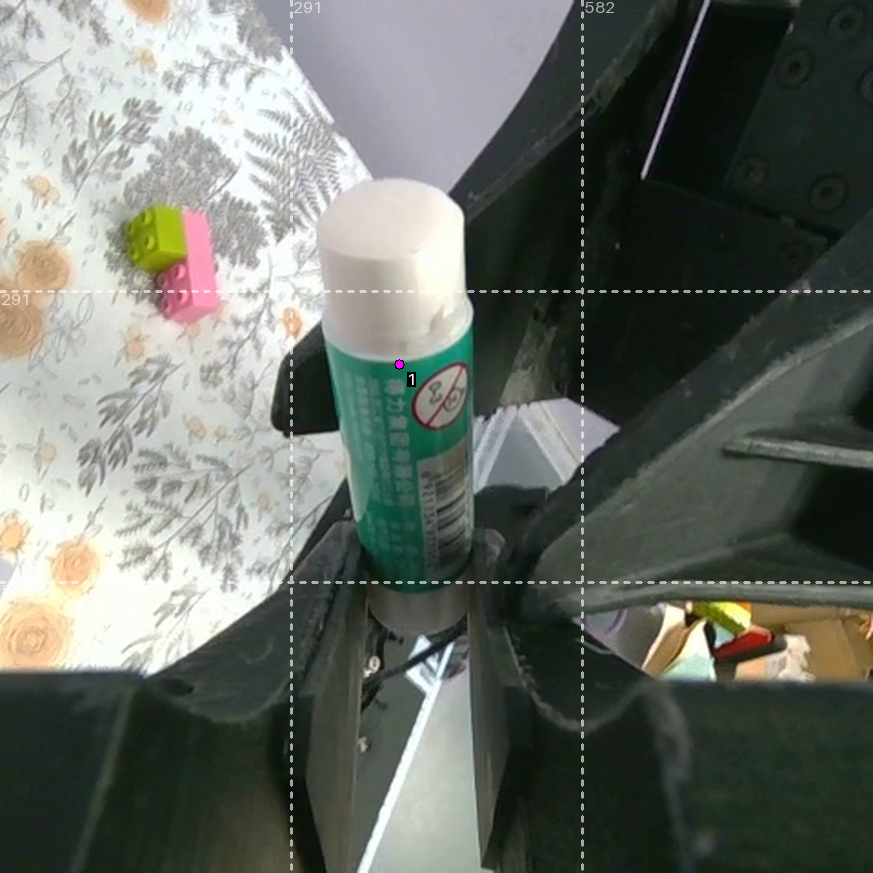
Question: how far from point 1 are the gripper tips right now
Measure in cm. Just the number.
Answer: 6.1

